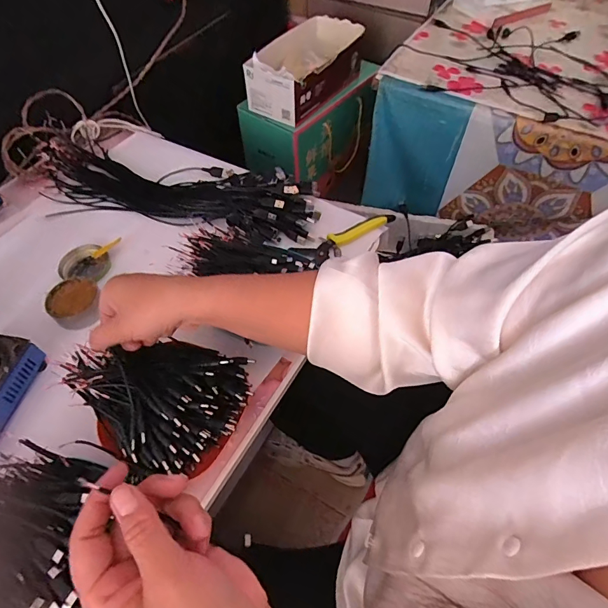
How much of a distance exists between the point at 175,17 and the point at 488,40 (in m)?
0.64

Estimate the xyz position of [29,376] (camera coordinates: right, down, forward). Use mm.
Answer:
(-307, 81, 460)

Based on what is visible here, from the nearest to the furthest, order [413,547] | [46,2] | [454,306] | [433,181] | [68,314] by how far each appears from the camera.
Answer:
[413,547] → [454,306] → [68,314] → [46,2] → [433,181]

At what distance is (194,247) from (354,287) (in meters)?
0.24

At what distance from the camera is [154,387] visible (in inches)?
15.17

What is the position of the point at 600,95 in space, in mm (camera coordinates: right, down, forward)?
(529, -373, 733)

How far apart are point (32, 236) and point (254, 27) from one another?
0.71 metres

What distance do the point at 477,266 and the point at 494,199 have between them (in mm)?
602

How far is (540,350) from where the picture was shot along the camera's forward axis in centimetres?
25.0

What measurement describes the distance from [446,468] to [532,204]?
0.69 m

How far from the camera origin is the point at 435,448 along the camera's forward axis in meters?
0.31

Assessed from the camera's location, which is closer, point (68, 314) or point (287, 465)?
point (68, 314)

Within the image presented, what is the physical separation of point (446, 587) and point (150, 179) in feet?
2.13

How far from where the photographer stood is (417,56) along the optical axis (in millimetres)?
832

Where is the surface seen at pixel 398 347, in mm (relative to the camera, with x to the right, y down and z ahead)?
(80, 37, 346)

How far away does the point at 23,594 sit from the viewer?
1.018ft

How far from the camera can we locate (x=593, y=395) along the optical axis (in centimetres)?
20.7

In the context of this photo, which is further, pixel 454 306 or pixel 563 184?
pixel 563 184

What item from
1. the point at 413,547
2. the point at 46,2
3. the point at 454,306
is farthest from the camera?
the point at 46,2

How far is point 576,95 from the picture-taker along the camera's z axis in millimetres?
738

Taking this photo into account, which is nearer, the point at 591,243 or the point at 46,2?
the point at 591,243

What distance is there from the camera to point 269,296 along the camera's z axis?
0.36 m

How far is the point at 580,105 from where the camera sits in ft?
2.37
